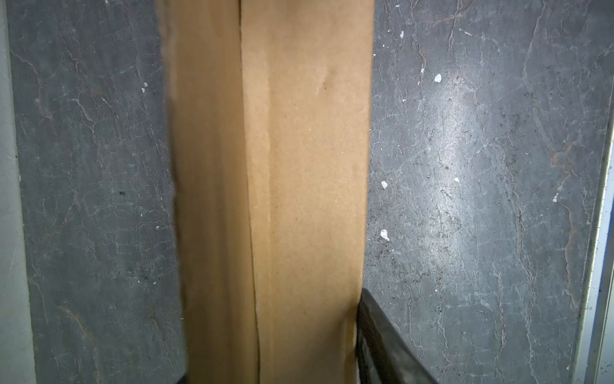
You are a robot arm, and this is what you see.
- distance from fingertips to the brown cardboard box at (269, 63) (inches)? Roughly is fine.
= 4
